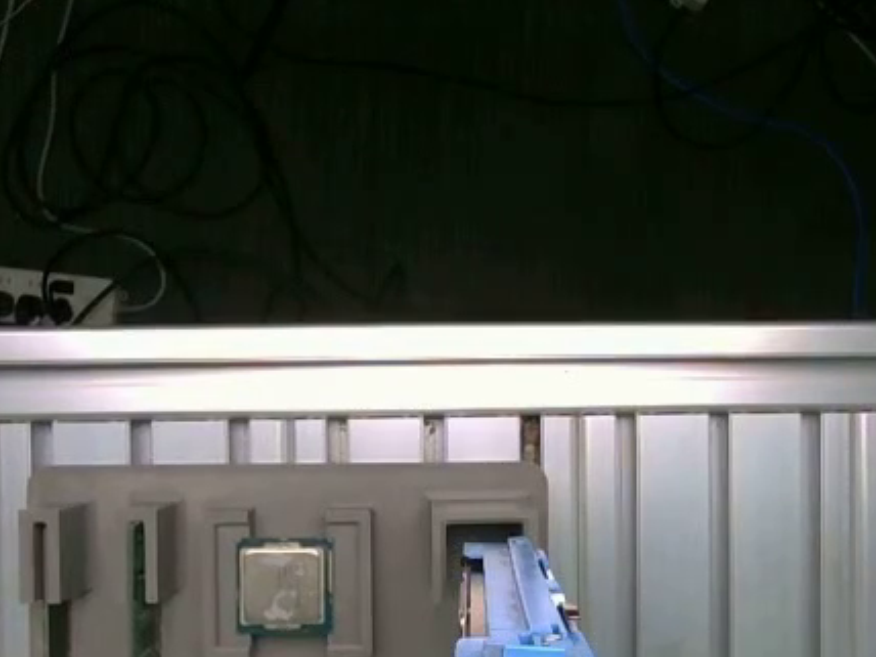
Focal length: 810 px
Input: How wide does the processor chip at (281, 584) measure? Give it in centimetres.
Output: Approximately 3.6 centimetres.
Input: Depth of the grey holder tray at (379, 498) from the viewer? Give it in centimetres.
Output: Close to 32.2 centimetres.
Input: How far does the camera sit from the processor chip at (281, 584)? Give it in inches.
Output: It's about 12.2 inches away.
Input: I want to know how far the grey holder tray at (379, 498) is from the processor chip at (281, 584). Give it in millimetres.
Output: They're about 50 millimetres apart.
